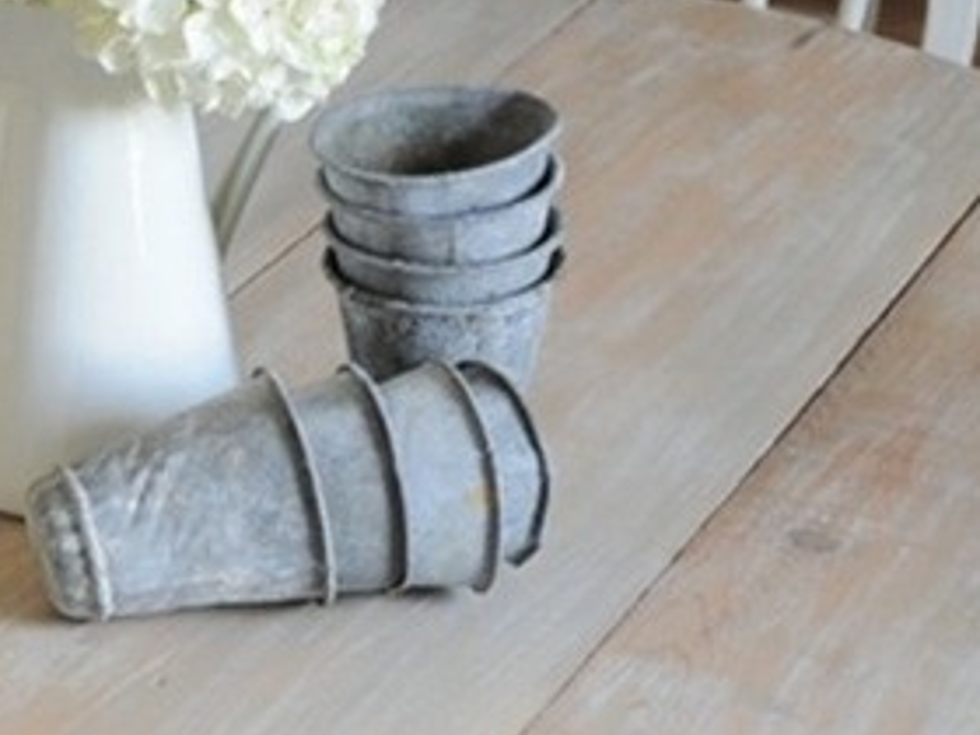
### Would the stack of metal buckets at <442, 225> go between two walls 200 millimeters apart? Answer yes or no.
yes

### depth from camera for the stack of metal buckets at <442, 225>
Estimated at 246.5 centimeters.

